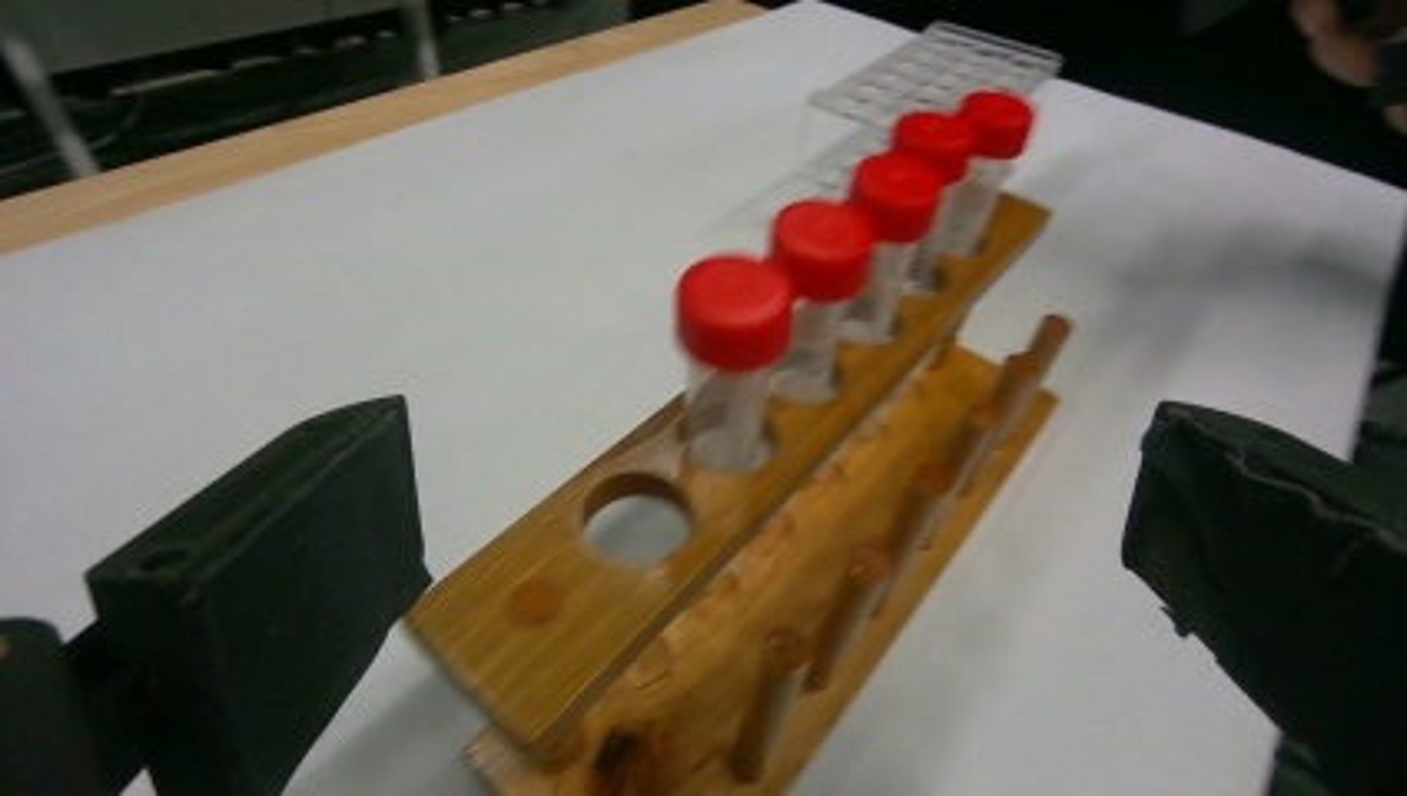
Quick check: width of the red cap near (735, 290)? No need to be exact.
2 centimetres.
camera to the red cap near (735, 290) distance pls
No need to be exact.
13 centimetres.
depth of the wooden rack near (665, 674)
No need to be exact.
20 centimetres.
